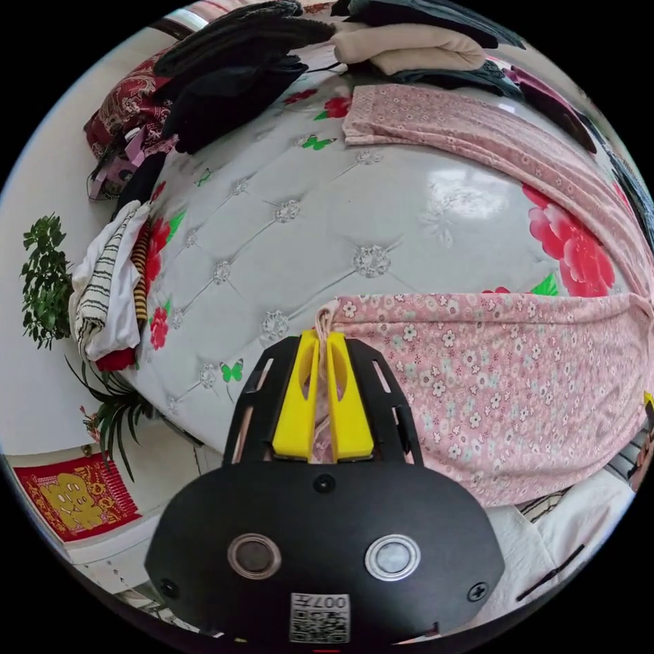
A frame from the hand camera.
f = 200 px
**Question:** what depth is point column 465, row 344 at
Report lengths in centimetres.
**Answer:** Around 15.1 centimetres.

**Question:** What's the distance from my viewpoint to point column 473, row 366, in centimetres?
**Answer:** Around 14.7 centimetres.

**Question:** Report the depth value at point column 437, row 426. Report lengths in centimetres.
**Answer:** Around 14.8 centimetres.

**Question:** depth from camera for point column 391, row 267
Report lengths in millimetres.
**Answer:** Around 174 millimetres.

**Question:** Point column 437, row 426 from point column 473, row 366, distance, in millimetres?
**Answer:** Around 64 millimetres.

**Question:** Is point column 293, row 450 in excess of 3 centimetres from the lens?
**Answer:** Yes.

